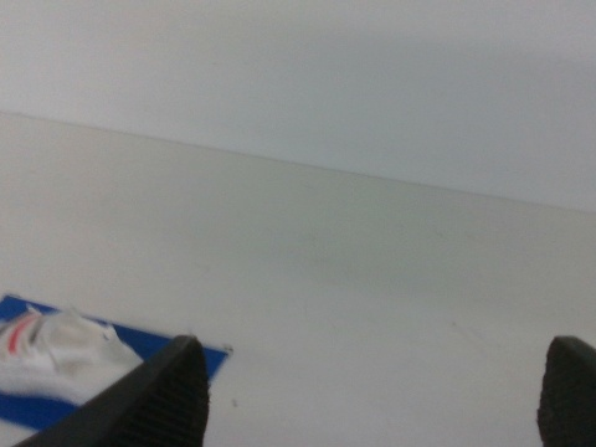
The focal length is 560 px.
1. Estimate how far the shoe seen at (54,355) sits to the left or right of the gripper tips. In millimeters, please. Digits only. Count left as positive.
194
2. After a 360 mm push forward along its pointing axis, is the end effector still shy of the shoe seen at (54,355)? Reply YES or NO.
NO
